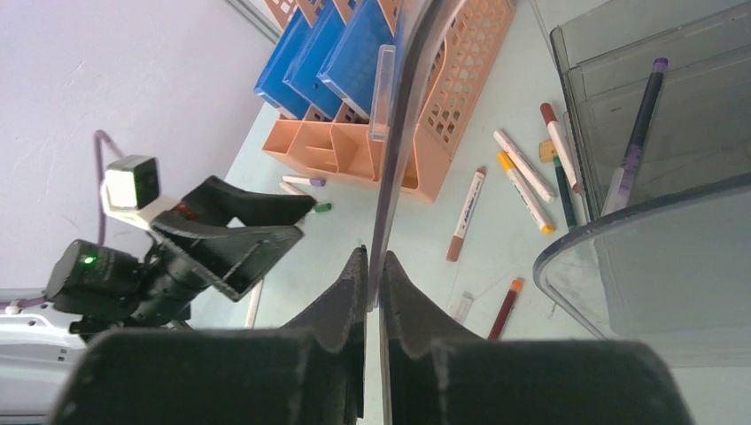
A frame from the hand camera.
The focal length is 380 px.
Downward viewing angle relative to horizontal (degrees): 45
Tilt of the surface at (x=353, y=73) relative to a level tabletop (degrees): 88
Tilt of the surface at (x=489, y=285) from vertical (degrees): 90
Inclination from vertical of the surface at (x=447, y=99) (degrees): 2
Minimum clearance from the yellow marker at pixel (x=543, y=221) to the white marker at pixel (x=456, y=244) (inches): 1
